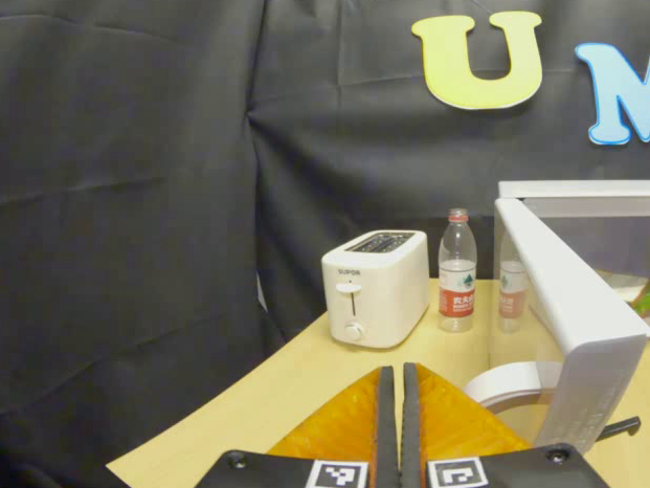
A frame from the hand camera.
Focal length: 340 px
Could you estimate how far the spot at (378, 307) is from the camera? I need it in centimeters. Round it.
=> 50 centimeters.
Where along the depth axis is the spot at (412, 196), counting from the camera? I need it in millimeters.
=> It's 785 millimeters away.
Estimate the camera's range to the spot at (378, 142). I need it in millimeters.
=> The camera is 791 millimeters from the spot at (378, 142).
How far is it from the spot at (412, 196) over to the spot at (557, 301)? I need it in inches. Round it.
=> Straight line: 27 inches.
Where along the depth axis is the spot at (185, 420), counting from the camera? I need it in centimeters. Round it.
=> Approximately 36 centimeters.
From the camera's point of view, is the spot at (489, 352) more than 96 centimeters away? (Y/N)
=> N
